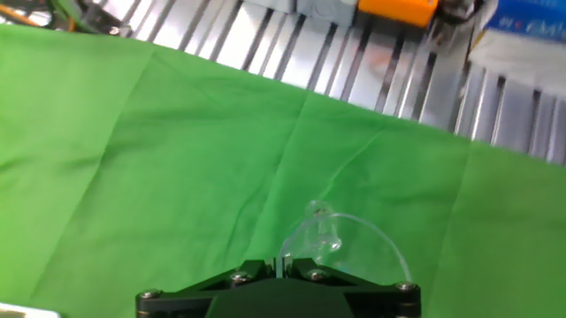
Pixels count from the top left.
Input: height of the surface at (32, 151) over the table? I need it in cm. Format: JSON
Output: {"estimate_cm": 0.0}
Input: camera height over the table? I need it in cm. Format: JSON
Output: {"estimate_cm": 39.7}
